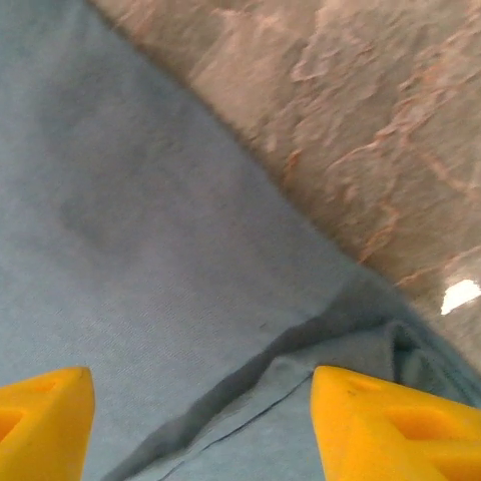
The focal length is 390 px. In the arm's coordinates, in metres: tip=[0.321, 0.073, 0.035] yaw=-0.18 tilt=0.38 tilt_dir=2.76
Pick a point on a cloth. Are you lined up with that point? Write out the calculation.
Cloth: pixel (72, 215)
Spot straight below the gripper: (226, 339)
Error right in the picture ≈ -0.046 m
Error up in the picture ≈ 0.031 m
Picture right, in the arm's axes = (cos(yaw), sin(yaw)) = (cos(-0.18), sin(-0.18)) = (0.984, -0.179)
Picture up, in the arm's axes = (-sin(yaw), cos(yaw)) = (0.179, 0.984)
Move = error right × picture right + error up × picture up = -0.046 × (0.984, -0.179) + 0.031 × (0.179, 0.984) = (-0.040, 0.039) m
Target = tip + move = (0.321, 0.073) + (-0.040, 0.039) = (0.281, 0.112) m
Length of the move = √((-0.040)² + 0.039²) = 0.056 m
Lined up (within 0.02 m)? 0.056 ≥ 0.02, so no
